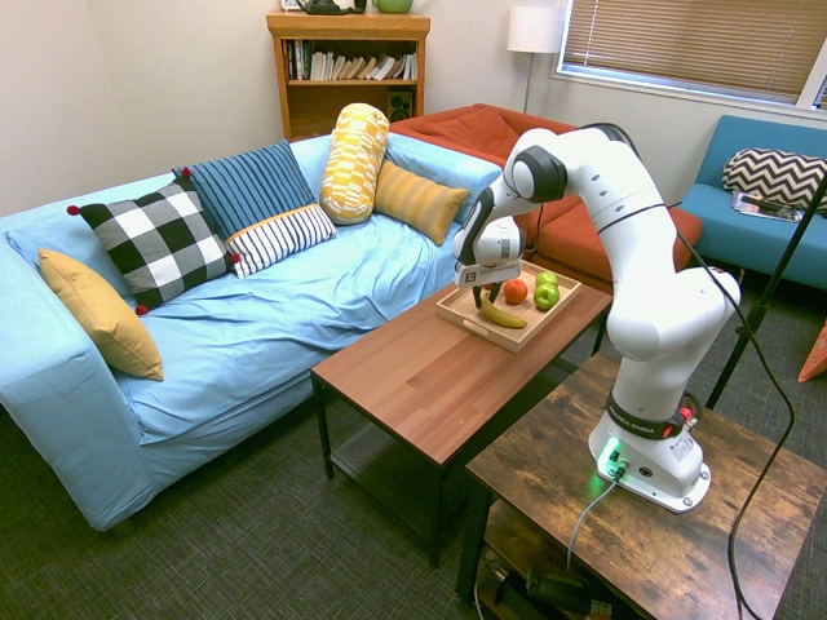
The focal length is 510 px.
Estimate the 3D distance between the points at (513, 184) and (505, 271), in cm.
42.2
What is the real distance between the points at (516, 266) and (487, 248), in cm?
24.1
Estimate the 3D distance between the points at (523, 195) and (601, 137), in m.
0.214
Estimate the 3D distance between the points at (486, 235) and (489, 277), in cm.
27.5
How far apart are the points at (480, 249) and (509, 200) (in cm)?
17.4
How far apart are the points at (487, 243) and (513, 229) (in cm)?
8.2
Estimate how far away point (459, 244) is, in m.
1.284
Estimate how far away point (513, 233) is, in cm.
127.8
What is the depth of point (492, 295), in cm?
152.3
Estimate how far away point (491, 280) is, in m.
1.475
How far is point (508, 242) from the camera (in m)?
1.270
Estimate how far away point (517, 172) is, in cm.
106.5
